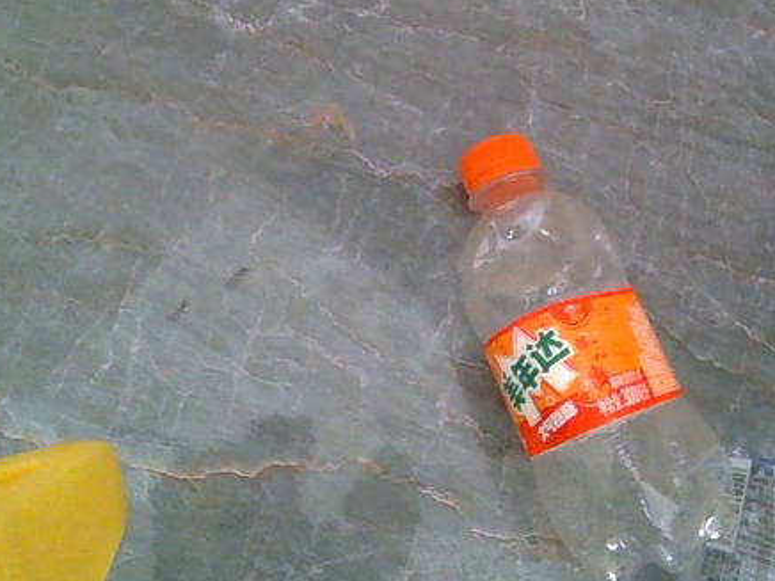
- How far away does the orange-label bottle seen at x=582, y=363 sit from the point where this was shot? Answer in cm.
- approximately 22.1 centimeters
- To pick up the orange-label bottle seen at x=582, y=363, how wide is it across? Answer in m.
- approximately 0.055 meters
